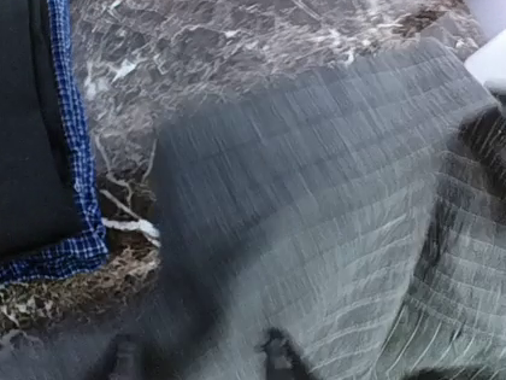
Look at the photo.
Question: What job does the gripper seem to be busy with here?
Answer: Handling or folding cloth

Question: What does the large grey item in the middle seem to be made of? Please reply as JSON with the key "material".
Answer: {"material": "fabric"}

Question: Hey, is the blue checked garment at (64, 256) within 0.2 m of your fingertips right now?
Answer: yes

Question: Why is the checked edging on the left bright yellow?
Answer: It isn't yellow; it's blue.

